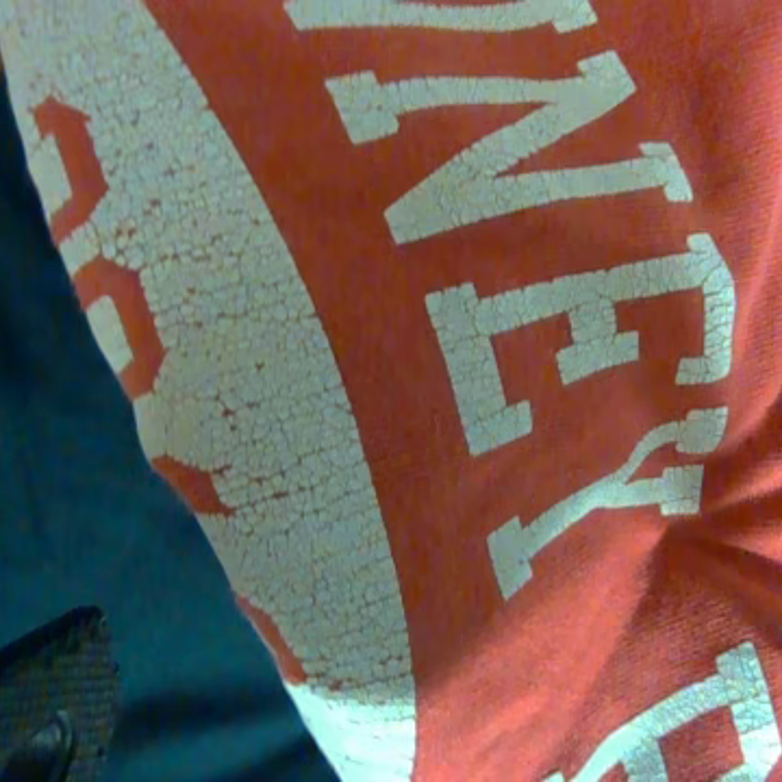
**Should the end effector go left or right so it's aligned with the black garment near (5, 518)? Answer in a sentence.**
For alignment with the black garment near (5, 518), the direction of travel is left.

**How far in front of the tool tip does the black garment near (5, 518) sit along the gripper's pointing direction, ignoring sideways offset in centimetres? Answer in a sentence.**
The gripper's remaining advance to be level with the black garment near (5, 518) is 3.6 centimeters.

